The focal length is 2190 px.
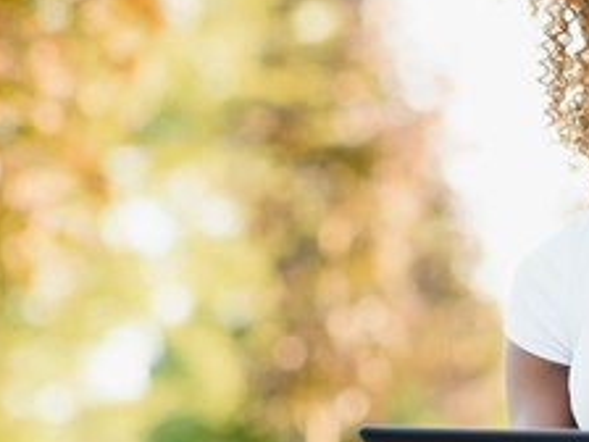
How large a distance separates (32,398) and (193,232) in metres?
3.55

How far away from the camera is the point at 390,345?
81.0 ft

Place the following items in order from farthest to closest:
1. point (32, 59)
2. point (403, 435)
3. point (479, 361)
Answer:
point (479, 361), point (32, 59), point (403, 435)

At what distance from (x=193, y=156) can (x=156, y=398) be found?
6161 mm

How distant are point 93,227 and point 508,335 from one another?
11.8 metres

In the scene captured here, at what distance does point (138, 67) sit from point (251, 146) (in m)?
9.06

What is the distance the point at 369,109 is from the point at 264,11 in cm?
332

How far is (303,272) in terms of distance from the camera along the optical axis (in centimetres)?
2476

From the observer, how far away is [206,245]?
91.0ft

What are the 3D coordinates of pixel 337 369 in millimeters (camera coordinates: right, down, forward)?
(480, 1645, 24187)

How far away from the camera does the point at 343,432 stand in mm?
30362

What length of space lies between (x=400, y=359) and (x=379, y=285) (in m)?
2.27

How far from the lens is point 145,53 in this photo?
15.9 metres

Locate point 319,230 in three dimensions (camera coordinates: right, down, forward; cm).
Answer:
(28, 10, 2449)

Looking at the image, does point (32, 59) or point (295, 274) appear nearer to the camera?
point (32, 59)

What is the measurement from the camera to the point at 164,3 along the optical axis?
52.3ft

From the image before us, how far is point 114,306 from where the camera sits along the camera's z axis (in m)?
28.0

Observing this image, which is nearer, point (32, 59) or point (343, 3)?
point (32, 59)

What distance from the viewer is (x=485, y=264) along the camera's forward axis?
28.1 meters

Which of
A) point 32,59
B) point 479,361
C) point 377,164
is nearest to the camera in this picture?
point 32,59

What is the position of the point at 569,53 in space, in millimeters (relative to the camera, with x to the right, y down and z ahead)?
(607, -369, 4818)

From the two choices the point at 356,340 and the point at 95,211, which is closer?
the point at 95,211

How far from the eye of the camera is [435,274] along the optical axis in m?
27.9
